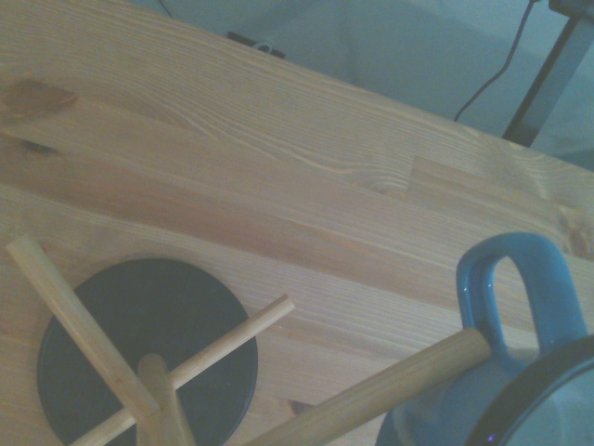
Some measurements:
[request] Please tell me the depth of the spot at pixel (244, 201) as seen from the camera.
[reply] 0.464 m
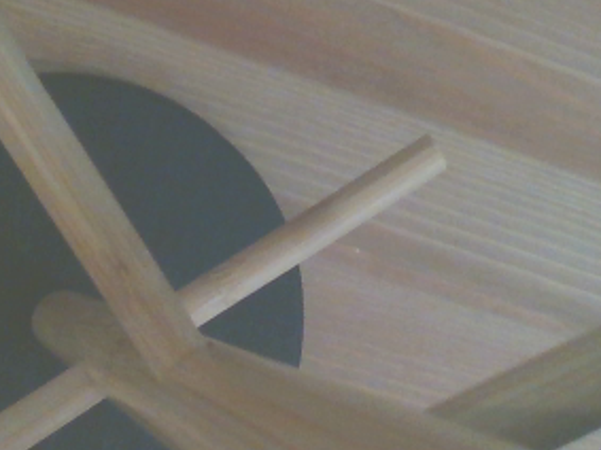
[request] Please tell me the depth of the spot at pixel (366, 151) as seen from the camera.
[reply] 0.453 m
